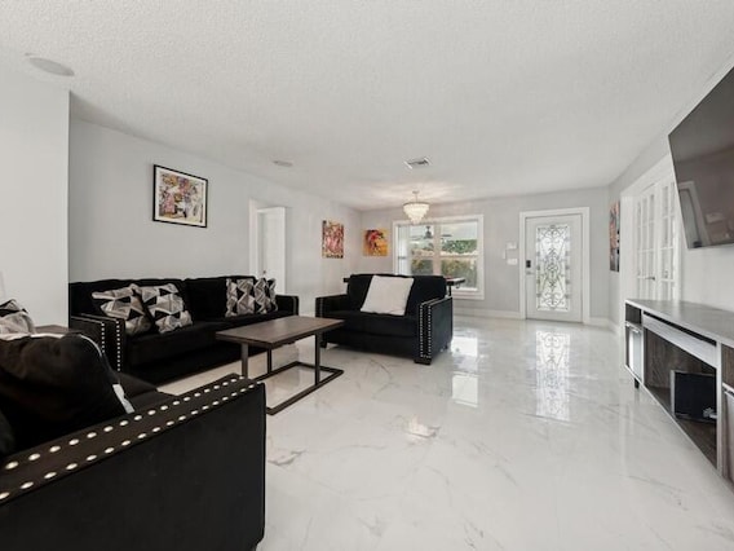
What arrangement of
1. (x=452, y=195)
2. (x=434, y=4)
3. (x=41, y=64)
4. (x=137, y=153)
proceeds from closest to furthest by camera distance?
(x=434, y=4)
(x=41, y=64)
(x=137, y=153)
(x=452, y=195)

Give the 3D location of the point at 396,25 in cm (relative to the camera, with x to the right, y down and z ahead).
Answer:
(15, -130, 177)

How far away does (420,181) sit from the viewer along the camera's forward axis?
16.1ft

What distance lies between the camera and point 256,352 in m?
3.59

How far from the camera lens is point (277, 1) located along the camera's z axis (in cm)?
163

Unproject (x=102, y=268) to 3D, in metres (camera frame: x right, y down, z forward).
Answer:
(-2.42, -0.06, 3.16)

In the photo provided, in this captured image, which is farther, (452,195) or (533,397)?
(452,195)

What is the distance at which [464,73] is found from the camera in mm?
2182

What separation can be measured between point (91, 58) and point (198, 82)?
58 cm

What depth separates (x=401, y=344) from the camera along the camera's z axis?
3.42 metres

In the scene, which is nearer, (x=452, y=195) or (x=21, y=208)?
(x=21, y=208)

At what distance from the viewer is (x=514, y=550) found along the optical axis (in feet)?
3.86

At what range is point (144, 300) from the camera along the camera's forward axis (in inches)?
112

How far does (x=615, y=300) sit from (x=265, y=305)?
4.62 m

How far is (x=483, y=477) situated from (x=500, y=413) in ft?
2.43

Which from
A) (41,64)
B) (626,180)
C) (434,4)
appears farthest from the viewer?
(626,180)

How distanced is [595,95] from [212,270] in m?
4.14

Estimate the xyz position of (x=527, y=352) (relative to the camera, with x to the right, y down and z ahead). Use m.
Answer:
(1.77, 0.84, 3.71)

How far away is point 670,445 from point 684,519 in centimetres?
65

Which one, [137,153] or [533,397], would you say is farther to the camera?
[137,153]

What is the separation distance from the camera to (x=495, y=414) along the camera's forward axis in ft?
7.23

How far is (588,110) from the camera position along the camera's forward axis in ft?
8.85

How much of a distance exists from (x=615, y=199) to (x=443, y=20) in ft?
13.9
